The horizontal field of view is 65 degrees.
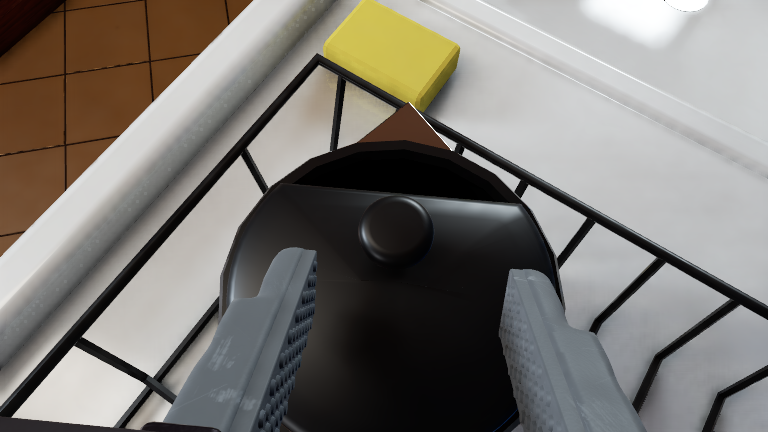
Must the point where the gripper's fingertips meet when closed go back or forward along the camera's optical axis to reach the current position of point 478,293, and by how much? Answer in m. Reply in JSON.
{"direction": "forward", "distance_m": 0.035}

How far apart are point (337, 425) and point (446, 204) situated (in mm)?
83

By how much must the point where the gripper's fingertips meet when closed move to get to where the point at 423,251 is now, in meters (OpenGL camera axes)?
(0.005, 0.010, -0.022)

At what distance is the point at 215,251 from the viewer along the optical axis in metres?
0.431

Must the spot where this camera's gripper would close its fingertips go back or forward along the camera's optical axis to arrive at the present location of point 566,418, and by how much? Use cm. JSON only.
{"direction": "back", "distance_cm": 5.9}

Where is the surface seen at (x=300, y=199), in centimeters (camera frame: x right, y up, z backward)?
(-3.0, 0.6, -21.3)

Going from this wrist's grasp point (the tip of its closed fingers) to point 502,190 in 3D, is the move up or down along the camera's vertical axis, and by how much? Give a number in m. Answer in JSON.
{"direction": "up", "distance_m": 0.030}

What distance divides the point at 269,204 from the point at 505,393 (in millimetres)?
102

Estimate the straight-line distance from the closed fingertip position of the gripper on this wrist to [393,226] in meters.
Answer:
0.029

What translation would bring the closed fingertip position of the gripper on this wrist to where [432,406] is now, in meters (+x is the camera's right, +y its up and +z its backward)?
(0.008, -0.039, -0.023)

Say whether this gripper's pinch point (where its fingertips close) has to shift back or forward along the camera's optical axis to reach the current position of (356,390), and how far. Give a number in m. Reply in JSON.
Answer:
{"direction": "forward", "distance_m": 0.024}

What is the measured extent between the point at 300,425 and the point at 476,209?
0.093 meters

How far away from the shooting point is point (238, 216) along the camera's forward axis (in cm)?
44.3

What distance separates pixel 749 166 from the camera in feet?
1.541

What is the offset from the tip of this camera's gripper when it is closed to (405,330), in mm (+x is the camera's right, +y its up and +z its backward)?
(0, -16, -30)

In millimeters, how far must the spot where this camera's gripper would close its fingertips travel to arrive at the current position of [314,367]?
48

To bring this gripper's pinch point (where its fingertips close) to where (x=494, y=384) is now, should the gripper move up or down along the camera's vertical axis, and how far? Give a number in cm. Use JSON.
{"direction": "down", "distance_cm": 3.3}

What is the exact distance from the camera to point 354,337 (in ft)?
0.629

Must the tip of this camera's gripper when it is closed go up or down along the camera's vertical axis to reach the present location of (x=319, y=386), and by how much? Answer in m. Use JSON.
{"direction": "down", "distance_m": 0.033}

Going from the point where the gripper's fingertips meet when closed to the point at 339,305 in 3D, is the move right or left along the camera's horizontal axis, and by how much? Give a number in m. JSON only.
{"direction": "left", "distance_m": 0.021}
